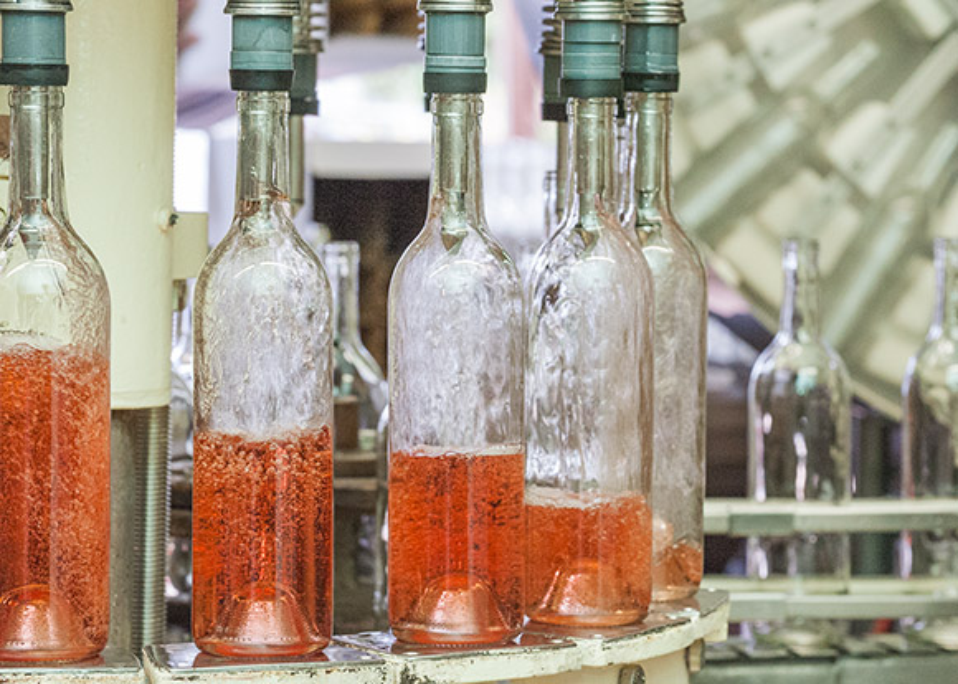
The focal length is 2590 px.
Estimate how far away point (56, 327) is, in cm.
137.7
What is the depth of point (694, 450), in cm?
160.8
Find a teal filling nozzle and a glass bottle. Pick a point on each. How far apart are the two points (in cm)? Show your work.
Teal filling nozzle: at (455, 52), depth ≈ 139.5 cm
Glass bottle: at (263, 415), depth ≈ 139.0 cm
Offset across the image ≈ 22.1 cm
Depth offset = 139.5 - 139.0 = 0.5 cm
Distance = √(offset across the image² + depth offset²) = √(22.1² + 0.5²) = 22.1 cm
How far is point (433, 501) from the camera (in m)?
1.405
